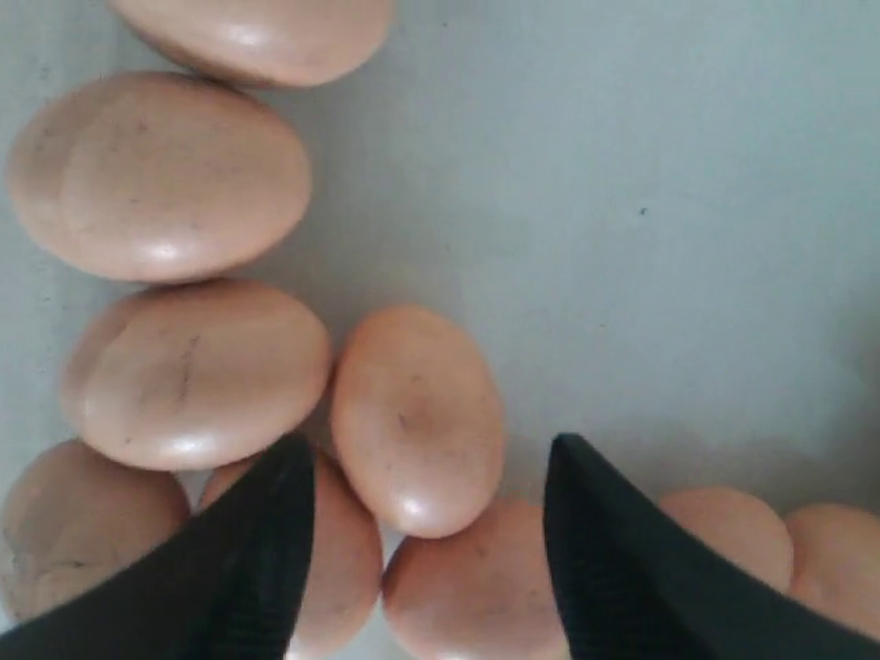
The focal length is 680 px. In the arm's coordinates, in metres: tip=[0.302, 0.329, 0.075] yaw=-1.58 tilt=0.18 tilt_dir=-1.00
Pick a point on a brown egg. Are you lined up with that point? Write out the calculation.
Brown egg: pixel (147, 178)
Spot straight below the gripper: (413, 414)
Error right in the image ≈ -0.050 m
Error up in the image ≈ 0.051 m
Image right, in the arm's axes = (cos(yaw), sin(yaw)) = (cos(-1.58), sin(-1.58)) = (-0.009, -1.000)
Image up, in the arm's axes = (-sin(yaw), cos(yaw)) = (1.000, -0.009)
Move = error right × image right + error up × image up = -0.050 × (-0.009, -1.000) + 0.051 × (1.000, -0.009) = (0.051, 0.050) m
Goal = tip + move = (0.302, 0.329) + (0.051, 0.050) = (0.353, 0.379) m
Distance to move = √(0.051² + 0.050²) = 0.071 m
Lined up (within 0.02 m)? 0.071 ≥ 0.02, so no
